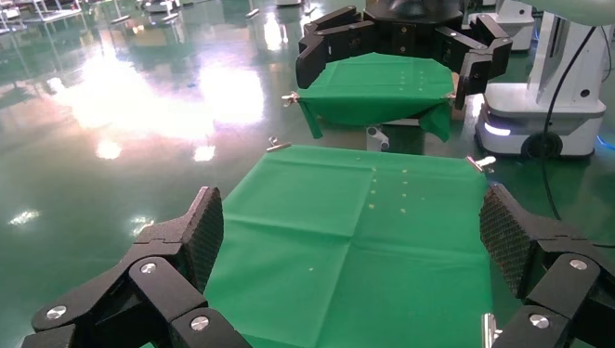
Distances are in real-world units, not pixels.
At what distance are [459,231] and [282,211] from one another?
435mm

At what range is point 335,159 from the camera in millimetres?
1250

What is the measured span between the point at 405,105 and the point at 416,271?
4.178 ft

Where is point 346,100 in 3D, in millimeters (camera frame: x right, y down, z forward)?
(199, -375, 2068)

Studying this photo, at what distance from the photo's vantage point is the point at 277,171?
1.201 meters

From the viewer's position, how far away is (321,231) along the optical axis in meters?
0.964

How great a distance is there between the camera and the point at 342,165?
1.221m

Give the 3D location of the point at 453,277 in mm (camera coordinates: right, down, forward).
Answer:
(301, 214, 815)

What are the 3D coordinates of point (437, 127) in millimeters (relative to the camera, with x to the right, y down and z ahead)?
(646, -231, 1986)

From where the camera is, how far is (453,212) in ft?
3.302

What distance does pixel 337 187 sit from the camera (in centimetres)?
112.0

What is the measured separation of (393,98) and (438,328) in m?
1.428

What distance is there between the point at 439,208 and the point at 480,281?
256mm

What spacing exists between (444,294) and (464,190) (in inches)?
15.77

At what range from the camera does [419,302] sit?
76.0 cm

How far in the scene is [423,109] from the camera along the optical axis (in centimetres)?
194.8

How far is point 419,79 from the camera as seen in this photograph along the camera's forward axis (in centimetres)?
212.5
